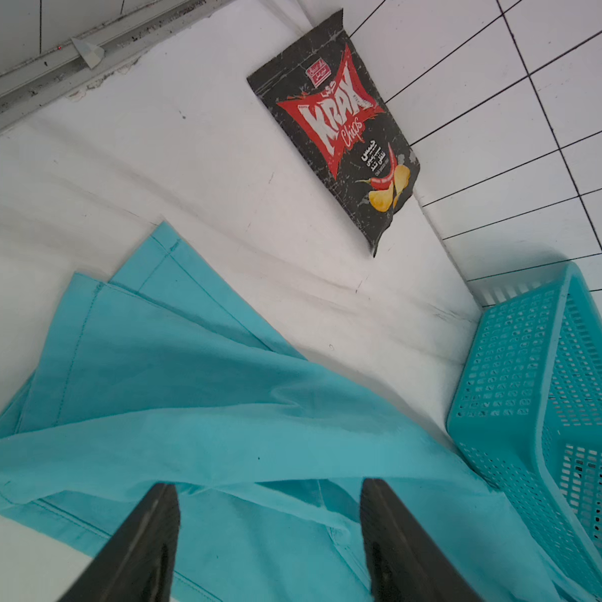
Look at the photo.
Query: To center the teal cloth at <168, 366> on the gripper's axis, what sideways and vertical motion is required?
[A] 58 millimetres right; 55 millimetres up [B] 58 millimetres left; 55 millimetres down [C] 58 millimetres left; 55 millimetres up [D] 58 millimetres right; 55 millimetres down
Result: B
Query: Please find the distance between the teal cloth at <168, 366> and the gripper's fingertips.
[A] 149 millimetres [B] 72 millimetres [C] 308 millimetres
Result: A
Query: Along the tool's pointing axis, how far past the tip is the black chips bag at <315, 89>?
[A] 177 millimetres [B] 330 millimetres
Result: B
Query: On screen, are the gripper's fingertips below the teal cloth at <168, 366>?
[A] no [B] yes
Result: B
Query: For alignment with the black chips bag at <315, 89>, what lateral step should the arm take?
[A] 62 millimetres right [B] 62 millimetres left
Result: A
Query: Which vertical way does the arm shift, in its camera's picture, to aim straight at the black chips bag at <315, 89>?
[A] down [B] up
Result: B
